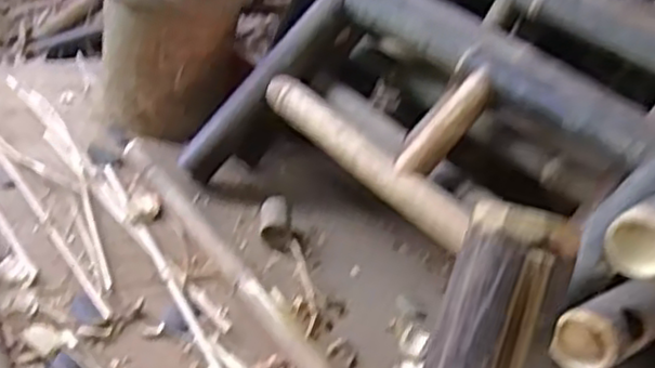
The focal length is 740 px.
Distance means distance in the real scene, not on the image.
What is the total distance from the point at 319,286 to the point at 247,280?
5.24 inches

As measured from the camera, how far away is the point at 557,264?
382mm

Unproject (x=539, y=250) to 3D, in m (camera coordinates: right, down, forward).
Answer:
(0.099, 0.032, 0.381)

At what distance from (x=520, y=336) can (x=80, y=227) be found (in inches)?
36.45

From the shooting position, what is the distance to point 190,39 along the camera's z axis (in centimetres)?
137.7

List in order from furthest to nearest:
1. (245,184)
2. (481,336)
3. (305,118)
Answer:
(245,184)
(305,118)
(481,336)

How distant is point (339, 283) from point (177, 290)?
27.1 cm

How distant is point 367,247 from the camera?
52.30 inches

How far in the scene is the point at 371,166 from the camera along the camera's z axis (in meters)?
1.193

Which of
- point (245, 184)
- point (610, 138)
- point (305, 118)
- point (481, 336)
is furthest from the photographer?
point (245, 184)

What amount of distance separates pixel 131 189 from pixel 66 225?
0.149 m

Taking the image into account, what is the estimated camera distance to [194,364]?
40.28 inches

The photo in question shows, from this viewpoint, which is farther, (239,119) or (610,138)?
(239,119)

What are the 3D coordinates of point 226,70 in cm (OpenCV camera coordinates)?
(-21.3, -23.7, 154.0)

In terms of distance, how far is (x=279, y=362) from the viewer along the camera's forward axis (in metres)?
1.050

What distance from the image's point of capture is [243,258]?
1221 millimetres

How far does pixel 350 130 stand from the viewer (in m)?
1.236

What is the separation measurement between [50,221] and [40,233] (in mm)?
32

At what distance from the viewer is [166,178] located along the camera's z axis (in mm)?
1312

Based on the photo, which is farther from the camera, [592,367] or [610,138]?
[610,138]

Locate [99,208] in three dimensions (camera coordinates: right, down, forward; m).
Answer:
(-0.387, 0.042, 1.216)

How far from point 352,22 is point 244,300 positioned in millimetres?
545

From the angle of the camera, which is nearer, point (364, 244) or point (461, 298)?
point (461, 298)
